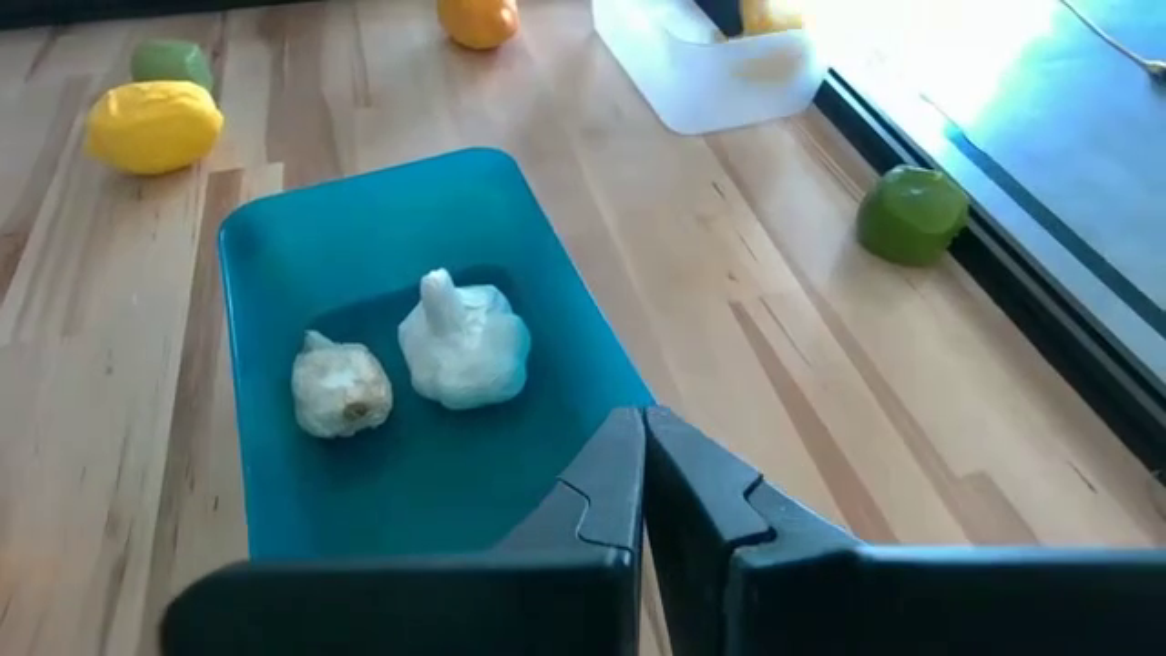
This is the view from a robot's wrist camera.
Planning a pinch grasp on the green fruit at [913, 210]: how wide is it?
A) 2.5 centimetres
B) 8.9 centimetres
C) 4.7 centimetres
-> C
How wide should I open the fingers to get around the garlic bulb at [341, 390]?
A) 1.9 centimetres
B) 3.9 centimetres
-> B
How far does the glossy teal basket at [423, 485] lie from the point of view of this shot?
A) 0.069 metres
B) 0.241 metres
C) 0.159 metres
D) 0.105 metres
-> B
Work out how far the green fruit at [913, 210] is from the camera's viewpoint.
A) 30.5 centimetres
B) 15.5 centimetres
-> A
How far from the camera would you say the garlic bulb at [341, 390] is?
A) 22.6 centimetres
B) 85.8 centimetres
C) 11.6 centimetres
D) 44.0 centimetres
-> A
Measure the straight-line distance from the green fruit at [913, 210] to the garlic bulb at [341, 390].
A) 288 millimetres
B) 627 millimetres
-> A
